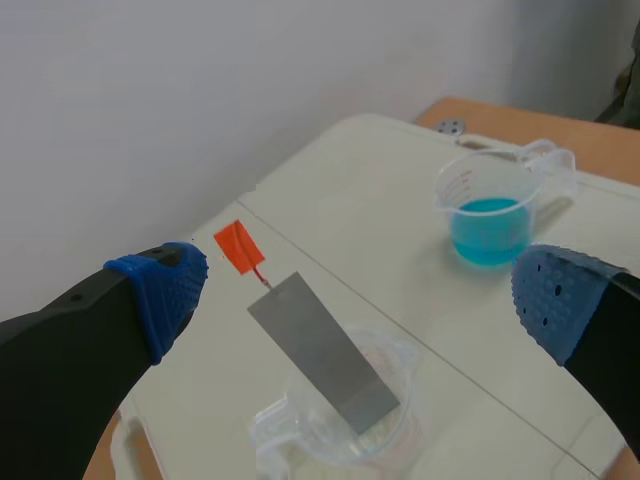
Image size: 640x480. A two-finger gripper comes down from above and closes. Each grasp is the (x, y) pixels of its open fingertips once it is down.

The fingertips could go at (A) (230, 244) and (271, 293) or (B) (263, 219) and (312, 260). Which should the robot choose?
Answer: A

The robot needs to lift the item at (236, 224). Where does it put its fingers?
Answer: [[225, 282], [276, 247]]

